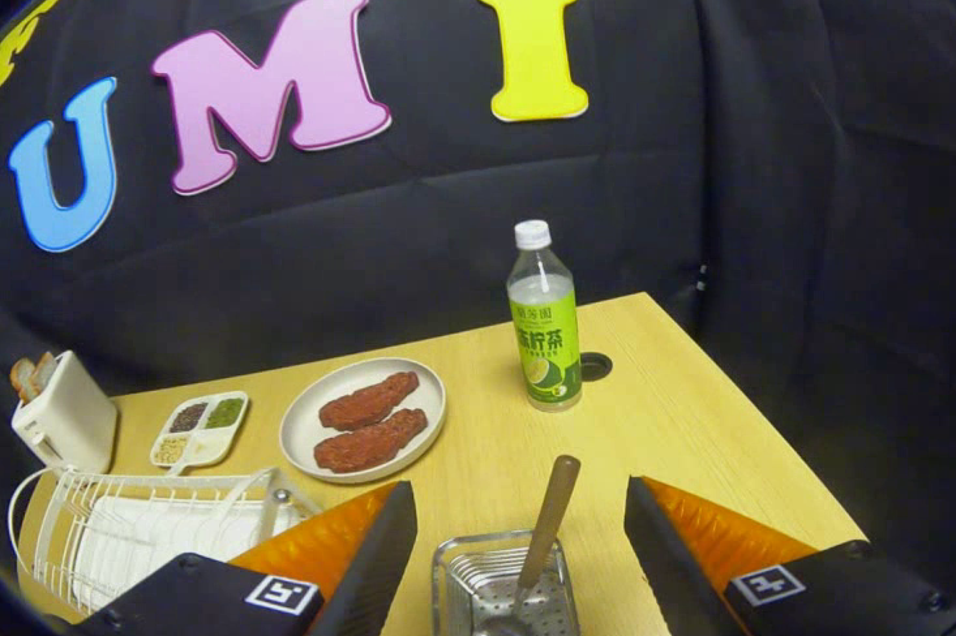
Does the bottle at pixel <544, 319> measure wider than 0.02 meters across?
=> yes
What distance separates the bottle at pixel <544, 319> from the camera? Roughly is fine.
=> Estimated at 36 centimeters.
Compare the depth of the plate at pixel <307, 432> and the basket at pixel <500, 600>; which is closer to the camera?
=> Closer: the basket
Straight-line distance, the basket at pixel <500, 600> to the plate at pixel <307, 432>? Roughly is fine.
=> Around 32 centimeters.
